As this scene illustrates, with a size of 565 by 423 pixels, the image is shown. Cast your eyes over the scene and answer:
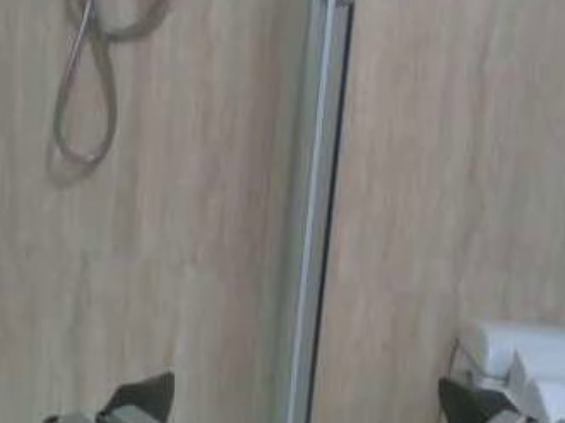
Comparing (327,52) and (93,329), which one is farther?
(93,329)

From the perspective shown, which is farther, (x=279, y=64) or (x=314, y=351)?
(x=279, y=64)

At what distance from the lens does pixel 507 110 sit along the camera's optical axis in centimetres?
128.6

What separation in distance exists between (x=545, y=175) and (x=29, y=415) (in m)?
1.257

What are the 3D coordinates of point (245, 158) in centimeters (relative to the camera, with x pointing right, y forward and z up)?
(-7.9, 122.9, 9.0)

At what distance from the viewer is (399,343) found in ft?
4.358

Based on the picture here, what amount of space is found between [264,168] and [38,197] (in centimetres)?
48.9

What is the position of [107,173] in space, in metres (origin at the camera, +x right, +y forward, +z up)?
(-0.377, 1.205, 0.063)

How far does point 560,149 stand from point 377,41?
0.482m

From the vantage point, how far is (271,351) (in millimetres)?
1272

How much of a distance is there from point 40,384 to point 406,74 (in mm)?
972

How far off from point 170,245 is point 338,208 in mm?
380

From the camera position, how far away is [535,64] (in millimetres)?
1279

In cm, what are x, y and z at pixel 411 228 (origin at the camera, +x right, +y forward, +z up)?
(30.2, 129.7, -2.8)

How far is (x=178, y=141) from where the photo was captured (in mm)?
1212

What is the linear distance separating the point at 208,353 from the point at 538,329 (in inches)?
29.03

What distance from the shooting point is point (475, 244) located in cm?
131.7

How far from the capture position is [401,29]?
4.060 feet

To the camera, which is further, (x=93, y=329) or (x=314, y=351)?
(x=93, y=329)

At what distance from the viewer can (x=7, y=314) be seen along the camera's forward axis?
122.3 centimetres

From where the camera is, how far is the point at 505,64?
1272 mm
